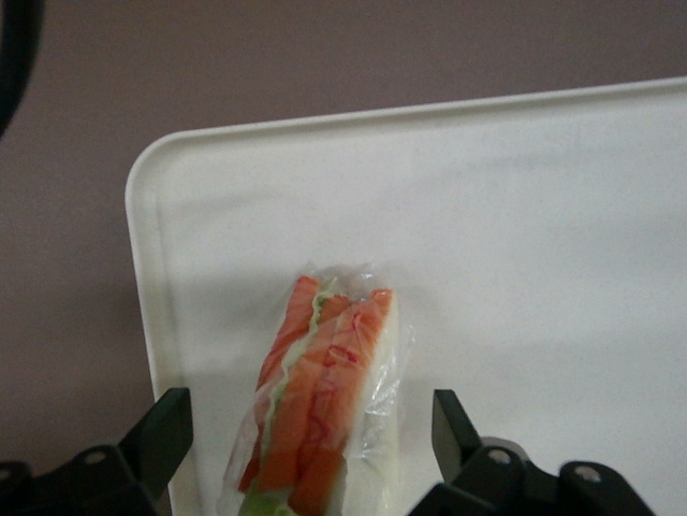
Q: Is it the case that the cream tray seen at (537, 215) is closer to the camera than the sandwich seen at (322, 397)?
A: no
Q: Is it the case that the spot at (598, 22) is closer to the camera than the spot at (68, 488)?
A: no
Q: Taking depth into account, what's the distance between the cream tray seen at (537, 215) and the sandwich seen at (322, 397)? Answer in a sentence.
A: Measured in 3D, the distance from the cream tray seen at (537, 215) to the sandwich seen at (322, 397) is 0.146 metres.
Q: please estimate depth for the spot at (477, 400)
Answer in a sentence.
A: The spot at (477, 400) has a depth from the camera of 0.227 metres.
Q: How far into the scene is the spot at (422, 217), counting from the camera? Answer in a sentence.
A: The distance between the lens and the spot at (422, 217) is 0.218 metres.
